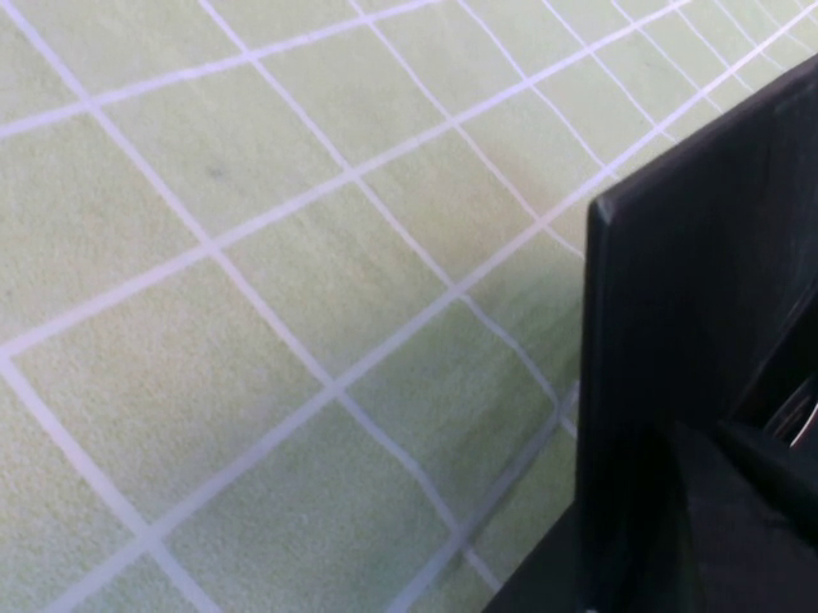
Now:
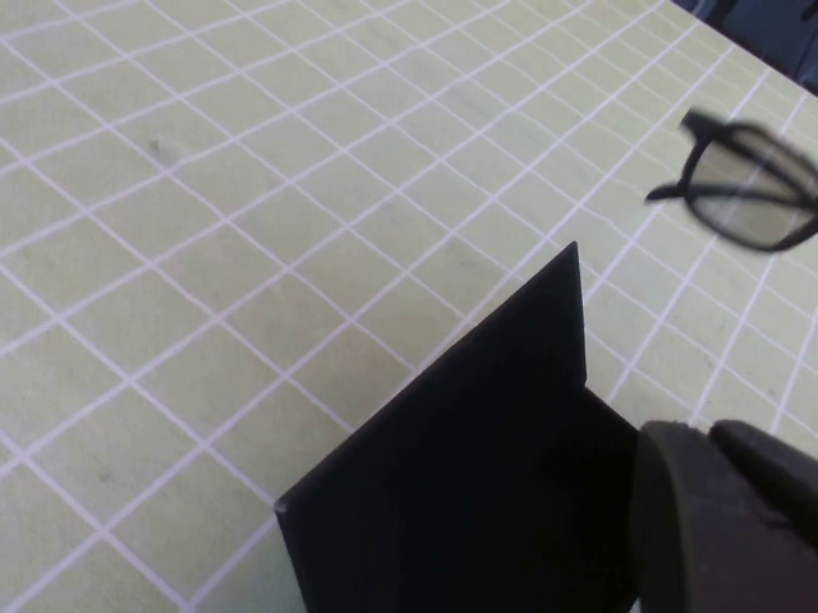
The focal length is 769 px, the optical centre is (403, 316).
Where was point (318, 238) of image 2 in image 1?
out of view
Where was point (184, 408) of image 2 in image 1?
[326, 118]
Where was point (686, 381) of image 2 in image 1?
out of view
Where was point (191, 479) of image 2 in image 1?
[336, 213]
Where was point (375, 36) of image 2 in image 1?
out of view
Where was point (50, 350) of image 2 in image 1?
out of view
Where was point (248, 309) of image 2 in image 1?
[407, 25]
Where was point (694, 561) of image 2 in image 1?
on the gripper
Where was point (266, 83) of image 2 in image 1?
out of view
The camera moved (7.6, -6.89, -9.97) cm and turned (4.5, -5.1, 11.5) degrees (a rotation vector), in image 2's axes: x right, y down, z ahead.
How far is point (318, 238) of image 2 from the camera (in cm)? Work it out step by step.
Same point in image 1: out of view, so can't triangulate
Depth by eye ≈ 40.2 cm
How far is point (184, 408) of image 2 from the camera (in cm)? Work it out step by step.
Same point in image 1: (326, 118)
Lens distortion: small
With the camera's turn undone = (326, 118) rotated by (-4.5, 5.1, -11.5) degrees = (364, 194)
Shift in y = 194 - 408 = -214 px
Pixels from centre = 194 - 316 = -122 px
Depth = (focal length * move down - pixels from centre * move ahead) / shift = (769 * (-6.89) - (-122) * (-9.97)) / (-214) = (-5298.41 - 1216.34) / (-214) = -6514.75 / (-214) = 30.4 cm
